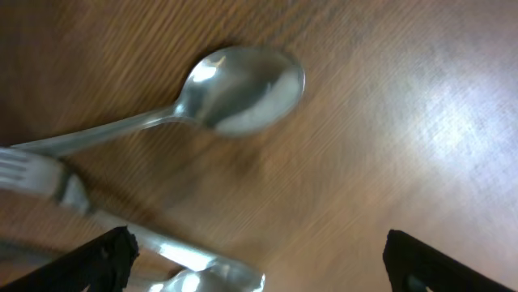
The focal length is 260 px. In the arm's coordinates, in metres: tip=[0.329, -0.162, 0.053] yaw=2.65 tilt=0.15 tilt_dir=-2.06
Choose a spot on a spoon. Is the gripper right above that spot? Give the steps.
Spoon: at (244, 86)
Where the gripper would land: (257, 175)
Offset right in the picture ≈ -0.007 m
Offset up in the picture ≈ 0.051 m
Picture right, in the arm's axes = (cos(yaw), sin(yaw)) = (cos(2.65), sin(2.65)) = (-0.882, 0.472)
Picture up, in the arm's axes = (-sin(yaw), cos(yaw)) = (-0.472, -0.882)
Move = offset right × picture right + offset up × picture up = -0.007 × (-0.882, 0.472) + 0.051 × (-0.472, -0.882) = (-0.018, -0.048) m
Target = tip + move = (0.329, -0.162) + (-0.018, -0.048) = (0.311, -0.210) m
Distance to move = √((-0.018)² + (-0.048)²) = 0.051 m
Lined up (within 0.02 m)? 0.051 ≥ 0.02, so no
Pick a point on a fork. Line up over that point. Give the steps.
Fork: at (35, 175)
Where the gripper would land: (257, 175)
Offset right in the picture ≈ -0.132 m
Offset up in the picture ≈ 0.000 m
Picture right, in the arm's axes = (cos(yaw), sin(yaw)) = (cos(2.65), sin(2.65)) = (-0.882, 0.472)
Picture up, in the arm's axes = (-sin(yaw), cos(yaw)) = (-0.472, -0.882)
Move = offset right × picture right + offset up × picture up = -0.132 × (-0.882, 0.472) + 0.000 × (-0.472, -0.882) = (0.116, -0.062) m
Target = tip + move = (0.329, -0.162) + (0.116, -0.062) = (0.445, -0.224) m
Distance to move = √(0.116² + (-0.062)²) = 0.132 m
Already lined up (within 0.02 m)? 0.132 ≥ 0.02, so no
